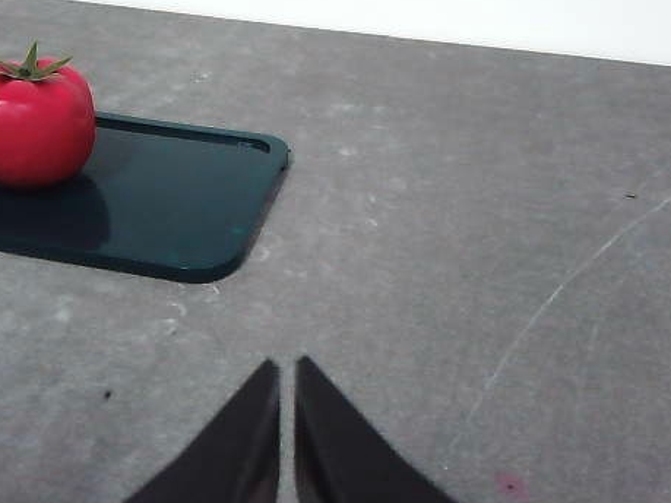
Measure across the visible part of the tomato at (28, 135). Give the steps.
Actual size: about 7.3 cm
Edges: (0, 62), (48, 185)
Apparent size = sqrt((48 - 0)^2 + (185 - 62)^2) = 132 px
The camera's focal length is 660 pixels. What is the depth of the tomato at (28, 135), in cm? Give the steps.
Distance = focal length * actual size / apparent size = 660 * 7.3 / 132 = 36.5 cm
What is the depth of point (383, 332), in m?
0.307
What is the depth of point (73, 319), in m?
0.305
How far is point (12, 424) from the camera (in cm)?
25.4
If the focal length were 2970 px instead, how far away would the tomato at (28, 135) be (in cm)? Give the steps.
Distance = focal length * actual size / apparent size = 2970 * 7.3 / 132 = 164.2 cm
